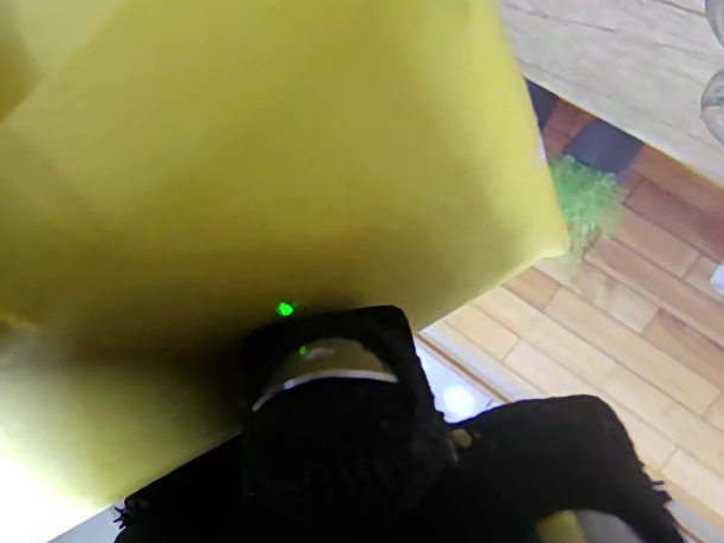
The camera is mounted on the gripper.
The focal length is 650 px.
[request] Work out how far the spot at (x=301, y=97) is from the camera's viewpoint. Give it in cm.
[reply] Looks like 7 centimetres.
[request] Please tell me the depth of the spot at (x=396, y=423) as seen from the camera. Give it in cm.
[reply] Roughly 7 centimetres from the viewpoint.
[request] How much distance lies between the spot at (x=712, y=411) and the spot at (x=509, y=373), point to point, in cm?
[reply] About 15 centimetres.
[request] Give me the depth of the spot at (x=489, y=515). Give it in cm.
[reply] Looks like 6 centimetres.
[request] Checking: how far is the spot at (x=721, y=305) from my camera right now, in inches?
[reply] Roughly 22 inches from the viewpoint.
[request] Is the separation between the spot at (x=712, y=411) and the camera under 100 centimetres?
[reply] Yes
